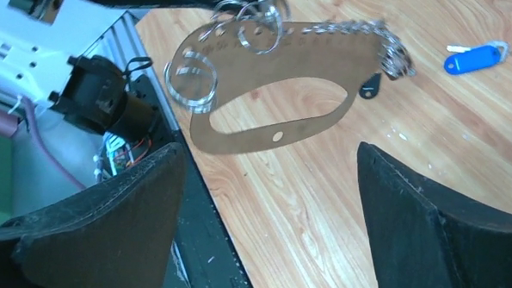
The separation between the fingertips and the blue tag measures 29.2 cm.
